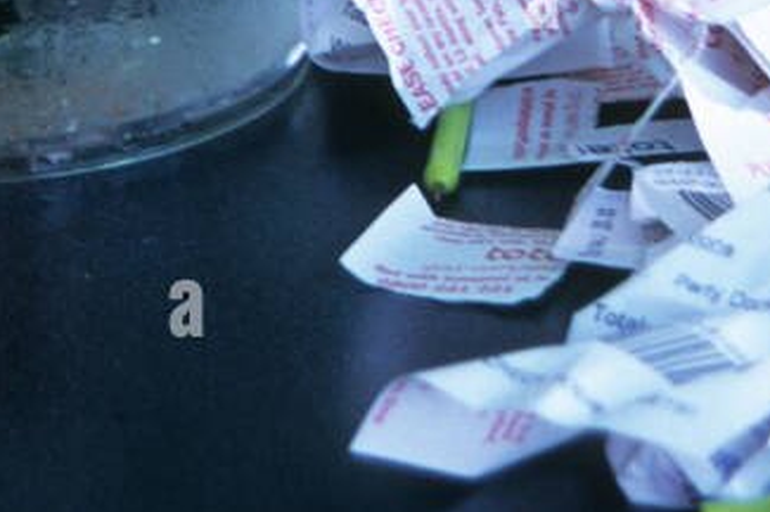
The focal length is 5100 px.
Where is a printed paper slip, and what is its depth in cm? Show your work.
Location: (453, 257)
Endpoints: (349, 242), (565, 269)
Apparent span = √((565 - 349)² + (269 - 242)²) = 218 px
Physical span ≈ 4.4 cm
Distance from the camera = focal length × physical span / apparent span = 5100 × 4.4 / 218 = 102.9 cm
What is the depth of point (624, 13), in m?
1.11
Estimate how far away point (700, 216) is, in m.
1.04
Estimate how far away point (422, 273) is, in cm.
103.7
